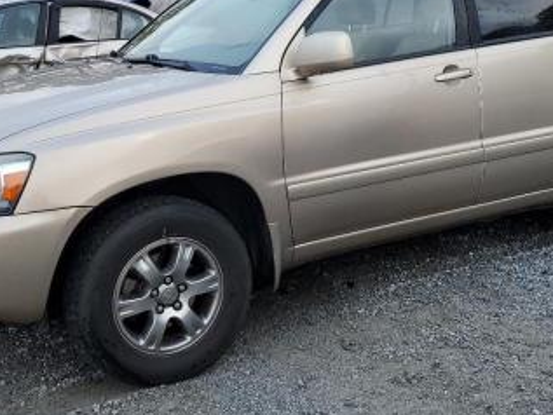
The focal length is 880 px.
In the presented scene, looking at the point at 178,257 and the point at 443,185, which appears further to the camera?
the point at 443,185

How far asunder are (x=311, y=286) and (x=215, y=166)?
141 centimetres

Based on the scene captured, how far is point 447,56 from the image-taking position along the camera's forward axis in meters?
4.34

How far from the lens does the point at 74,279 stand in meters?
3.53

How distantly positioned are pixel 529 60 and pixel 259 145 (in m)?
1.70

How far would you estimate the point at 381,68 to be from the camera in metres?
4.15

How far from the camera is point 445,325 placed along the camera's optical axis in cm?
431

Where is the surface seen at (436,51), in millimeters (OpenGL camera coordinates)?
(801, 778, -4339)

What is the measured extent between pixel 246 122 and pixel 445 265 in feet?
6.08

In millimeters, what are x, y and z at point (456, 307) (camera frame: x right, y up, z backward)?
(917, -509, -4515)

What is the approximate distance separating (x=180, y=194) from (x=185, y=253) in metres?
0.30

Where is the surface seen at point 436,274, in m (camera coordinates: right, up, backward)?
(0.90, -0.38, -4.96)

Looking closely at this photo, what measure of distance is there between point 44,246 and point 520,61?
8.60 feet

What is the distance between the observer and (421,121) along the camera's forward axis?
4237 millimetres

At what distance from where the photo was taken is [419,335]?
421 centimetres

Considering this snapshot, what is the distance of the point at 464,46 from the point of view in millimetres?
4415

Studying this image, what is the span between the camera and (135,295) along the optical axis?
143 inches

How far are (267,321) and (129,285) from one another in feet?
3.44

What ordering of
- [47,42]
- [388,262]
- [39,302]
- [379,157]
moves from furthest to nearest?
1. [47,42]
2. [388,262]
3. [379,157]
4. [39,302]

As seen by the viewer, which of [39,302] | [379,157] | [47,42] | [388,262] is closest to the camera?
[39,302]

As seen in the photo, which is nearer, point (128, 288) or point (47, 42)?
point (128, 288)

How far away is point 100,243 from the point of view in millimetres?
3515

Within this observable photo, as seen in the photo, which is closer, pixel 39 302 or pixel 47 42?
pixel 39 302
